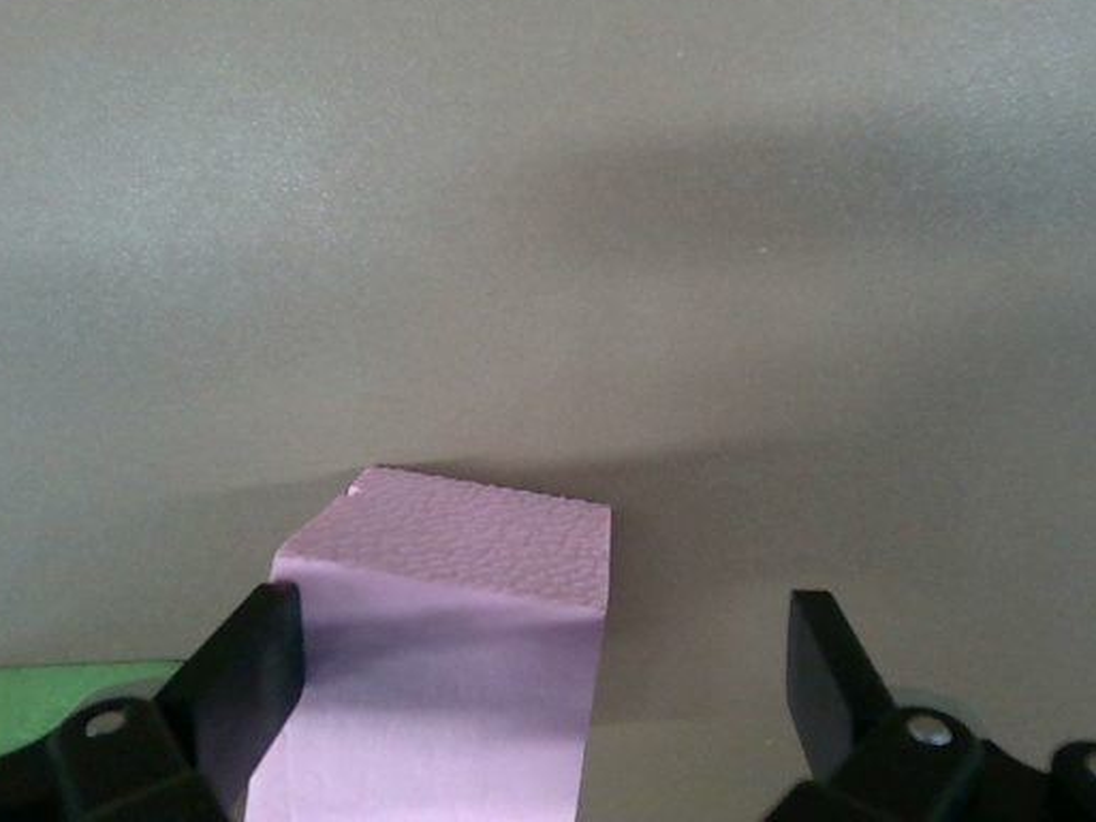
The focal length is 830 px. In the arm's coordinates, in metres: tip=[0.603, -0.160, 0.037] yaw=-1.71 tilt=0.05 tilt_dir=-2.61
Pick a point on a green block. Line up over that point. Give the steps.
Green block: pixel (13, 694)
Where the gripper would land: (546, 631)
Offset right in the image ≈ -0.127 m
Offset up in the image ≈ -0.027 m
Image right, in the arm's axes = (cos(yaw), sin(yaw)) = (cos(-1.71), sin(-1.71)) = (-0.139, -0.990)
Image up, in the arm's axes = (-sin(yaw), cos(yaw)) = (0.990, -0.139)
Move = offset right × image right + offset up × image up = -0.127 × (-0.139, -0.990) + (-0.027) × (0.990, -0.139) = (-0.009, 0.129) m
Target = tip + move = (0.603, -0.160) + (-0.009, 0.129) = (0.594, -0.031) m
Length of the move = √((-0.009)² + 0.129²) = 0.129 m
Lined up before the move (within 0.02 m)? 0.129 ≥ 0.02, so no
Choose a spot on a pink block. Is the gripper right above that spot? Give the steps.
Pink block: pixel (443, 641)
Where the gripper would land: (546, 631)
Offset right in the image ≈ -0.017 m
Offset up in the image ≈ 0.009 m
Image right, in the arm's axes = (cos(yaw), sin(yaw)) = (cos(-1.71), sin(-1.71)) = (-0.139, -0.990)
Image up, in the arm's axes = (-sin(yaw), cos(yaw)) = (0.990, -0.139)
Move = offset right × image right + offset up × image up = -0.017 × (-0.139, -0.990) + 0.009 × (0.990, -0.139) = (0.011, 0.016) m
Target = tip + move = (0.603, -0.160) + (0.011, 0.016) = (0.614, -0.144) m
Length of the move = √(0.011² + 0.016²) = 0.019 m
Lined up (within 0.02 m)? 0.019 < 0.02, so yes
